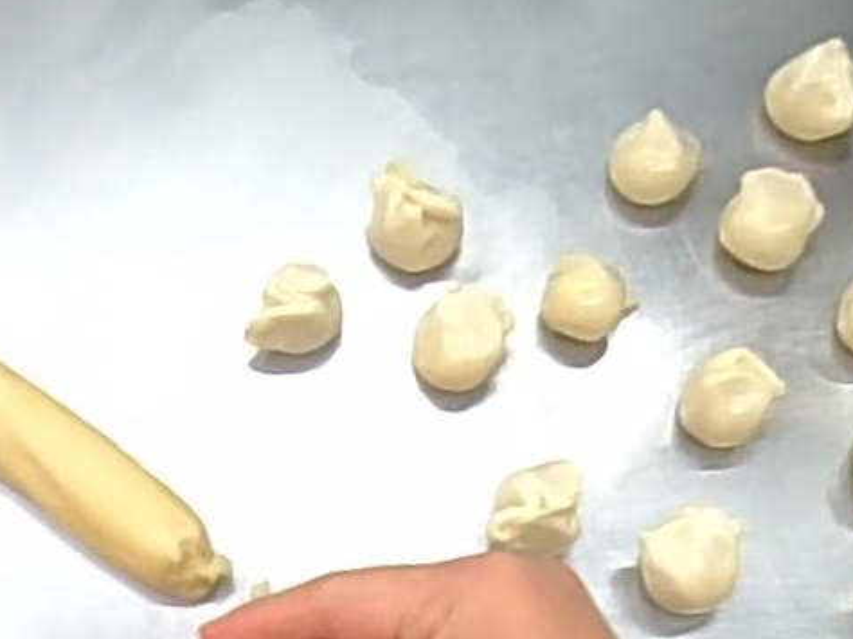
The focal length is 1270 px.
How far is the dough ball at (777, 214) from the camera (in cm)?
47.8
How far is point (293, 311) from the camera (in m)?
0.452
